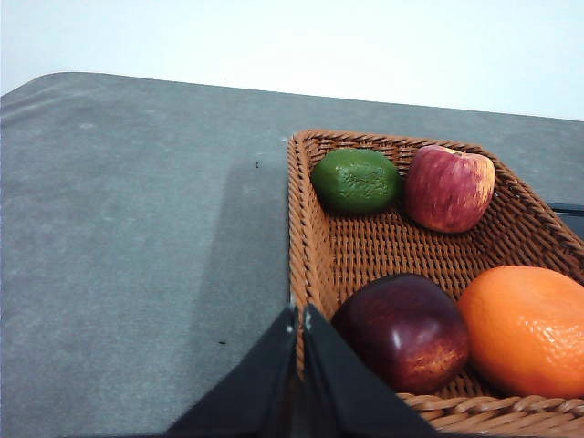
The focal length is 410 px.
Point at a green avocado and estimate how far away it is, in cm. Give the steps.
Location: (356, 181)
Edges: (356, 149), (356, 214)
Apparent span = 214 - 149 = 65 px
Actual span ~ 5.7 cm
Distance from the camera = focal length * actual span / apparent span = 410 * 5.7 / 65 = 36.0 cm
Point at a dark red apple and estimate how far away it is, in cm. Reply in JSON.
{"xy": [405, 331], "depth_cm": 19.1}
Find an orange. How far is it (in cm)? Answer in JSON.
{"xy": [524, 329], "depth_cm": 20.4}
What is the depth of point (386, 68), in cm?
69.5
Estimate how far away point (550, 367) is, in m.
0.196
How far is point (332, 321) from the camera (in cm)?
22.3
